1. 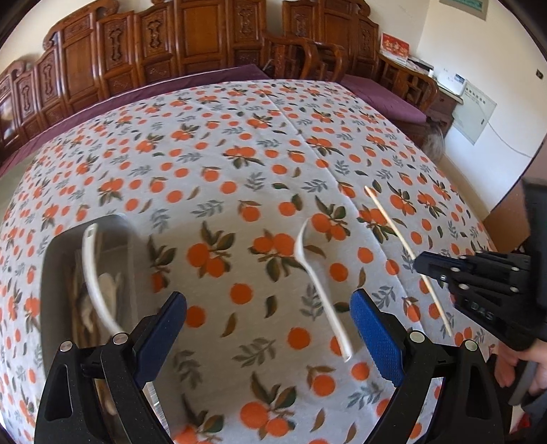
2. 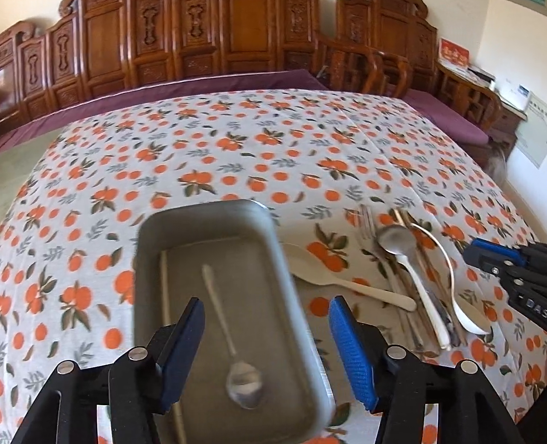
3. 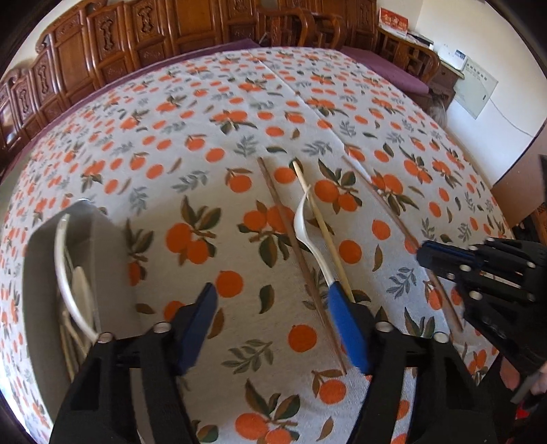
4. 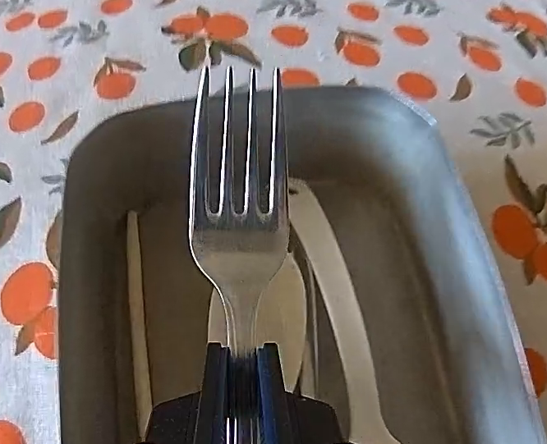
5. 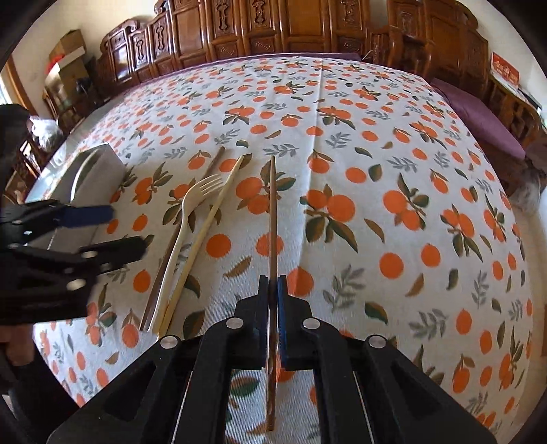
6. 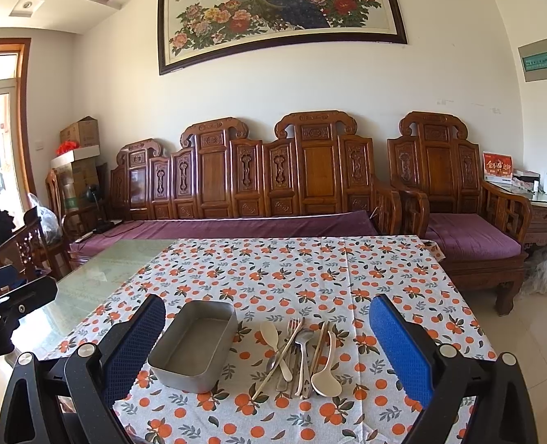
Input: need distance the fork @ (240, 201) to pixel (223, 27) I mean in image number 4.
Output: Just about 16.9 centimeters.
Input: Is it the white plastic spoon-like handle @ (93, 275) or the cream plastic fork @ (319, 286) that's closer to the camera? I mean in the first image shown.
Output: The white plastic spoon-like handle is closer.
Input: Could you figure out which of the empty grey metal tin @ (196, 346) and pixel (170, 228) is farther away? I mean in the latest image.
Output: Farther: pixel (170, 228)
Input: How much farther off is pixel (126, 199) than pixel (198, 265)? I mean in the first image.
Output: 4.1 centimeters more distance.
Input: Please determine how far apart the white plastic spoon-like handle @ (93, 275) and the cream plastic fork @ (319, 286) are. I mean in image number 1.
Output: I'd say 20.5 centimeters.
